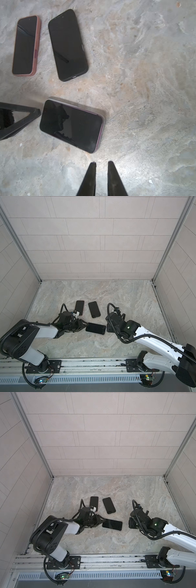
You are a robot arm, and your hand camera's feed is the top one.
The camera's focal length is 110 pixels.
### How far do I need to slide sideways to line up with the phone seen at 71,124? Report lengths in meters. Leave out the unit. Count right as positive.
-0.058

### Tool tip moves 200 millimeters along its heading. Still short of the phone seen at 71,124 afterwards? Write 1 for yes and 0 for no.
0

